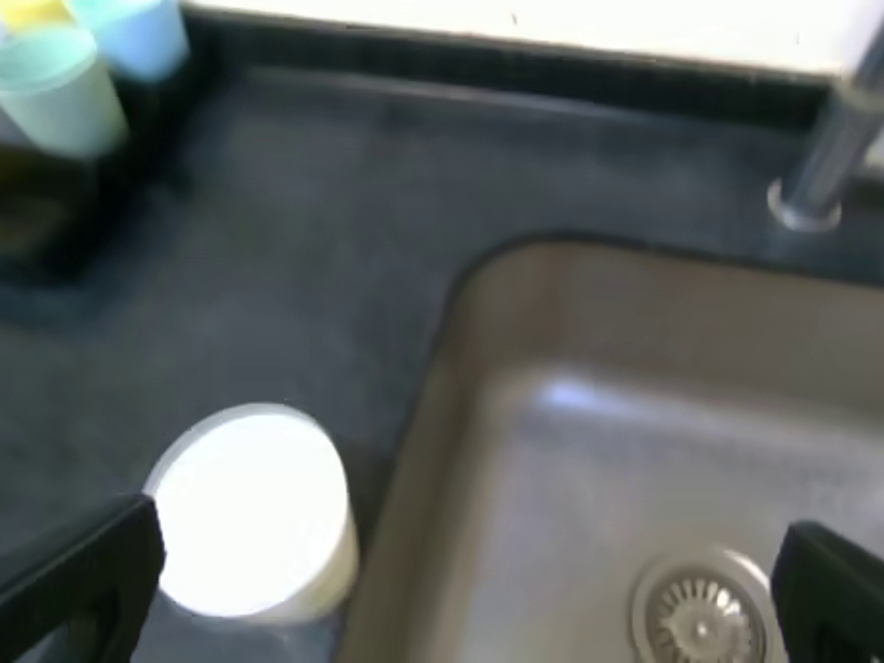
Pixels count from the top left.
tip-to-faucet @ (x=857, y=101) offset - 8.4 inches to the right, then 0.7 inches up, then 11.9 inches forward
